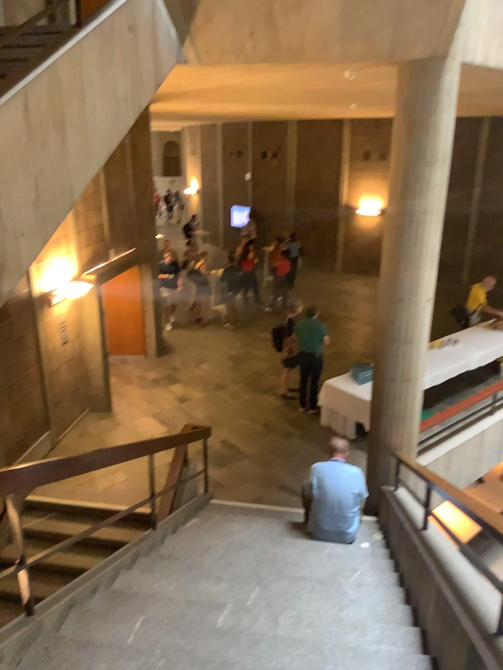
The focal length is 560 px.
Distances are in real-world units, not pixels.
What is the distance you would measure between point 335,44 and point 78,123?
2.53 m

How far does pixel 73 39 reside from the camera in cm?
308

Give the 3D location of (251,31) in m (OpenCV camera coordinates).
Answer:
(0.01, -2.49, 4.67)

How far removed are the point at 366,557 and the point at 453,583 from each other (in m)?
1.49

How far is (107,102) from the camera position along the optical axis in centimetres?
353

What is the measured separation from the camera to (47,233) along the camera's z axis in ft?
9.68

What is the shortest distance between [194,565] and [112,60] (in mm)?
3374

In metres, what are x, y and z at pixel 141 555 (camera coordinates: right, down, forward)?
(-0.76, 1.59, 3.90)

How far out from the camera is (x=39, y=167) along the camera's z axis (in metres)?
2.81

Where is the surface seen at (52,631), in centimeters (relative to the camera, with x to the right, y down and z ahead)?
(-97, 149, 273)

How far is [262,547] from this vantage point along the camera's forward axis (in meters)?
4.35

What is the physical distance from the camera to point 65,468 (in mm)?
2727

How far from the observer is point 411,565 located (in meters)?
3.58

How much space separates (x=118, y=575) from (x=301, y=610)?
1.14 meters

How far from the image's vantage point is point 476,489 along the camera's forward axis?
2654mm

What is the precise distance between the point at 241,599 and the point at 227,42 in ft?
14.3

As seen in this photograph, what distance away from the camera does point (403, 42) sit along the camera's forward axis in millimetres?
4426
